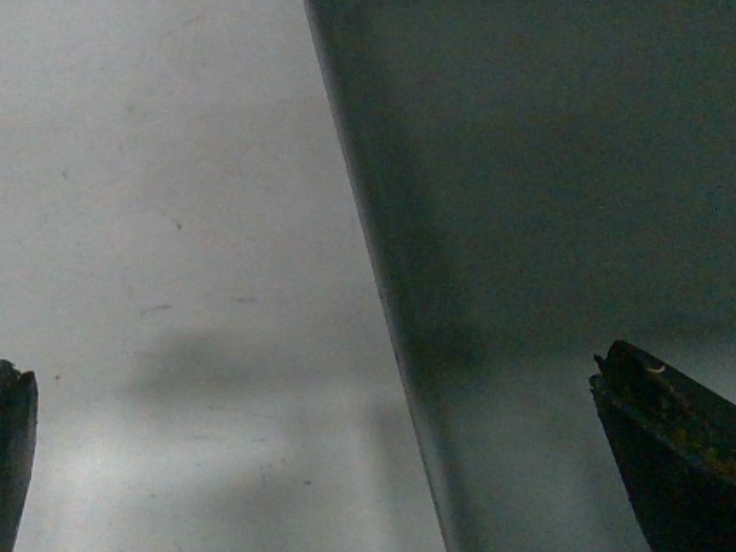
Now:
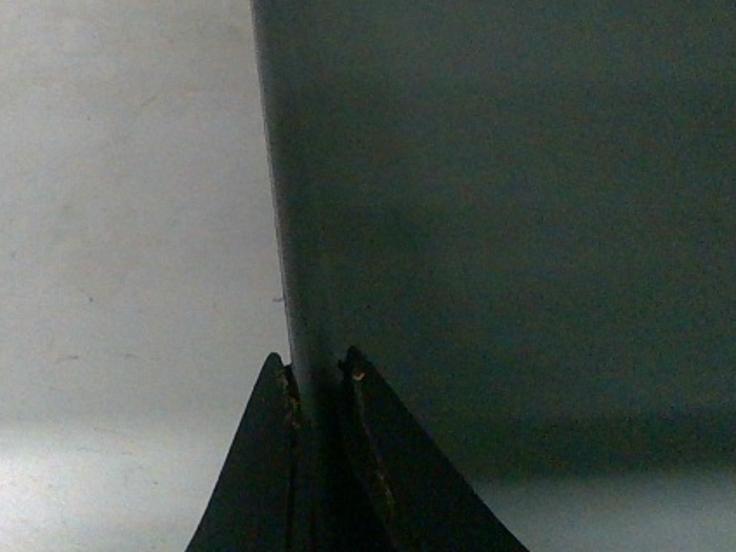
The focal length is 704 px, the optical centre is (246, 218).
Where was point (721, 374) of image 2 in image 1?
out of view
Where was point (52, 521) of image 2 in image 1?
[164, 549]
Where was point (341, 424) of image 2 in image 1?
on the gripper
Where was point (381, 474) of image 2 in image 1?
on the gripper
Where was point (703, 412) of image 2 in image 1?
out of view
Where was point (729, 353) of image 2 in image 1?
out of view
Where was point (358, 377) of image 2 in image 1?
on the gripper
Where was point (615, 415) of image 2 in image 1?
out of view
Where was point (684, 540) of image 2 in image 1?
out of view
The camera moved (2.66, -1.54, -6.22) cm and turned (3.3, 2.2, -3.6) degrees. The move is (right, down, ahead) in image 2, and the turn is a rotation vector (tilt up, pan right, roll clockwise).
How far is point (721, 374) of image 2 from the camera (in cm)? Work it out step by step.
In image 1: out of view, so can't triangulate
Estimated depth ≈ 10.9 cm
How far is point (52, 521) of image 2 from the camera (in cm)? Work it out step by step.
In image 1: (164, 549)
Lens distortion: small
Corrected for the turn = (164, 549) rotated by (-3.3, -2.2, 3.6) degrees = (111, 595)
Shift in y = 595 - 521 = 74 px
Pixels from centre = 595 - 218 = 377 px
Depth = (focal length × move down - pixels from centre × move ahead) / shift = (704 × (-1.54) - 377 × (-6.22)) / 74 = (-1084.16 - (-2344.94)) / 74 = 1260.78 / 74 = 17.0 cm
